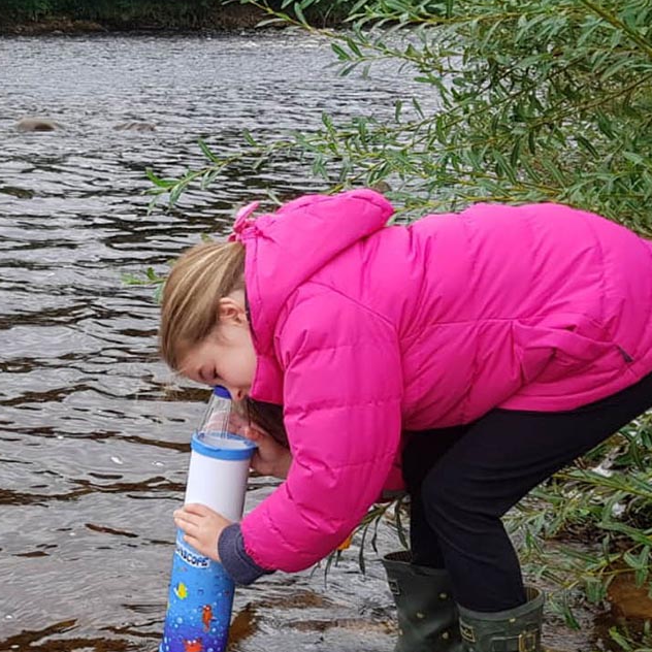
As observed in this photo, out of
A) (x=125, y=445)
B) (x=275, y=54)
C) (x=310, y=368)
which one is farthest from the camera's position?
(x=275, y=54)

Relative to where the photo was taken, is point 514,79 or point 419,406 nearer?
point 419,406

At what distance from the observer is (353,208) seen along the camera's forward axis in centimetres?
303

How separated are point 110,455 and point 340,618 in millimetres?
1736

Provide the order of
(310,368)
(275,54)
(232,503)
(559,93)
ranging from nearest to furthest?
(310,368) < (232,503) < (559,93) < (275,54)

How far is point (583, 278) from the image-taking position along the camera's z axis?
298cm

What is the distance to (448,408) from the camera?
3.06m

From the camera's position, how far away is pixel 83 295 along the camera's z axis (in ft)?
26.3

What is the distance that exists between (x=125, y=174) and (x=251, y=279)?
10.2m

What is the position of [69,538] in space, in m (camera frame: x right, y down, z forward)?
(-0.92, 0.76, 4.62)

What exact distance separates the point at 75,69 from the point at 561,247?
23.5m

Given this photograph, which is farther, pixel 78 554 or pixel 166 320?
pixel 78 554

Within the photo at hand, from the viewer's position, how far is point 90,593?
13.8ft

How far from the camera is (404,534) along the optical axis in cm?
427

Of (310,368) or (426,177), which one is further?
(426,177)

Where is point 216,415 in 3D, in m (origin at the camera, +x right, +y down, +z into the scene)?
(-0.30, 0.24, 3.47)

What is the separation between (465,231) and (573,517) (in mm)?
1195

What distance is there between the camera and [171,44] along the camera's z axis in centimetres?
3618

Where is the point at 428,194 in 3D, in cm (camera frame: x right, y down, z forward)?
(35, -44, 431)

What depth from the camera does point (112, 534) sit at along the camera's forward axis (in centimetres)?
467

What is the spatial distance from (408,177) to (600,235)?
1.23 metres

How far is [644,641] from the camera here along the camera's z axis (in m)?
3.71

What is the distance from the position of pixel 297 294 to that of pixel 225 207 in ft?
26.6
